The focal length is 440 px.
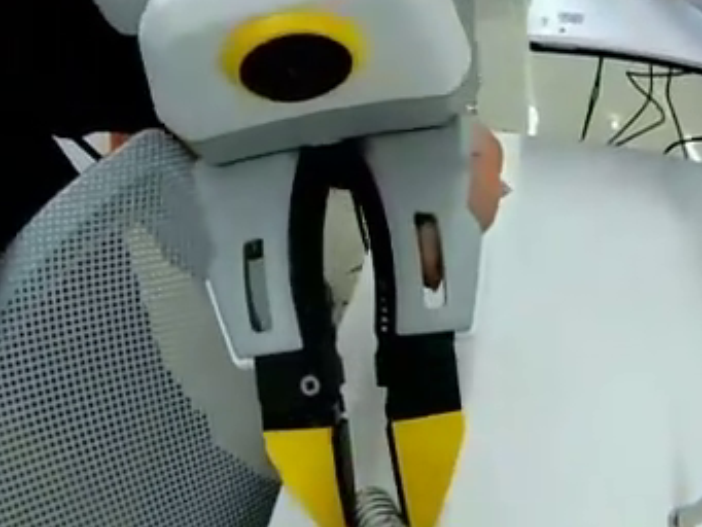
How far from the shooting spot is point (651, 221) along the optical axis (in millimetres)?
308

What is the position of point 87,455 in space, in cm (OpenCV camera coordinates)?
(-12.8, 8.4, 16.6)

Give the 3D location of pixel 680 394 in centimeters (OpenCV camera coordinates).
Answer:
(19.6, 6.9, 19.7)

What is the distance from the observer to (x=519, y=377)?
232 mm

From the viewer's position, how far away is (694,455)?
16.8 cm

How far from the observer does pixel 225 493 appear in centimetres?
21.8

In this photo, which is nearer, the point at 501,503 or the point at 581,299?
the point at 501,503

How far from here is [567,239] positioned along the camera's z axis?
1.011ft

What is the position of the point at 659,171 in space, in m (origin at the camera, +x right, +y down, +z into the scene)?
(0.308, -0.110, 0.359)

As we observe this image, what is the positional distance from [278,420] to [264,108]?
83 mm

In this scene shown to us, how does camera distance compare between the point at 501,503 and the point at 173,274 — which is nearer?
the point at 501,503

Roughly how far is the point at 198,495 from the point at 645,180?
45.2cm

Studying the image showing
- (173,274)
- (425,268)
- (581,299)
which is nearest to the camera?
(425,268)

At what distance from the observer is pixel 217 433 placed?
22.1 cm

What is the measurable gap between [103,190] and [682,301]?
0.362 m

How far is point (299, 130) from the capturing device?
11.0 centimetres

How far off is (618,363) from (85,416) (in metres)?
0.295

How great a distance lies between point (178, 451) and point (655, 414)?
10.60 inches

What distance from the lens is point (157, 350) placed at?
20.6 centimetres

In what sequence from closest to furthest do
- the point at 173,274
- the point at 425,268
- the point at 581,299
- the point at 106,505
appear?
1. the point at 425,268
2. the point at 106,505
3. the point at 173,274
4. the point at 581,299

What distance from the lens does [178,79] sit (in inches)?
3.20

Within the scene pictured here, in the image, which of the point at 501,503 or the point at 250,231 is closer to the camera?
the point at 250,231

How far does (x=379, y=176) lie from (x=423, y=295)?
0.036 m
